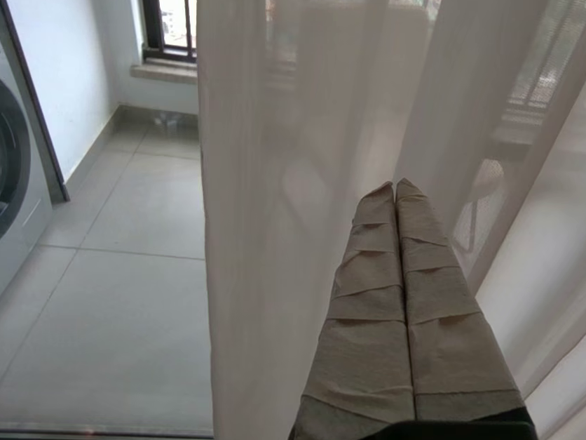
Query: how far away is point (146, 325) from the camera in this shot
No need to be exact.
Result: approx. 1.4 metres
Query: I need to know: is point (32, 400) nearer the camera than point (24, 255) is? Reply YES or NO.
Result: YES
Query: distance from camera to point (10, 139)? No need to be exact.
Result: approx. 1.4 metres
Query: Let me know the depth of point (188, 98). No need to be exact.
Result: approx. 2.2 metres
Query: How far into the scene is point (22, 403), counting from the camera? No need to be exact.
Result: approx. 1.3 metres
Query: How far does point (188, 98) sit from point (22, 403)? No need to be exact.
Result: approx. 1.4 metres
